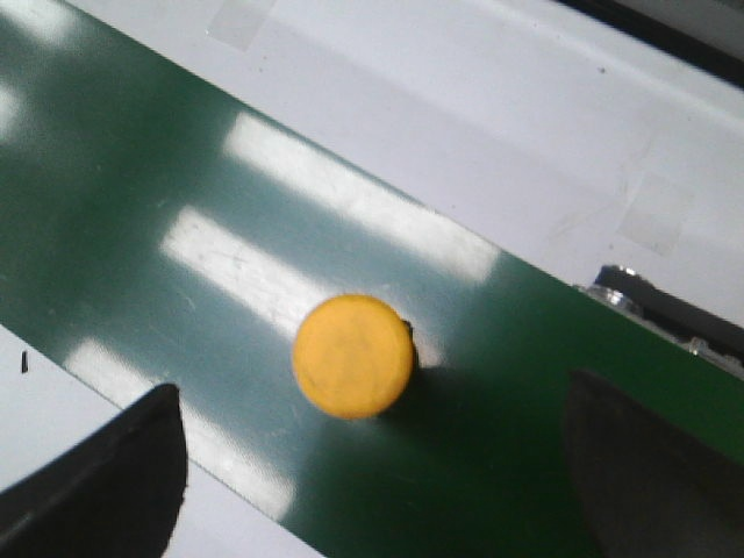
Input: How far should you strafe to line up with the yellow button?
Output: Left: 0.8 centimeters
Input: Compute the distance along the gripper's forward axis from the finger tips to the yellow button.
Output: 4.2 centimeters
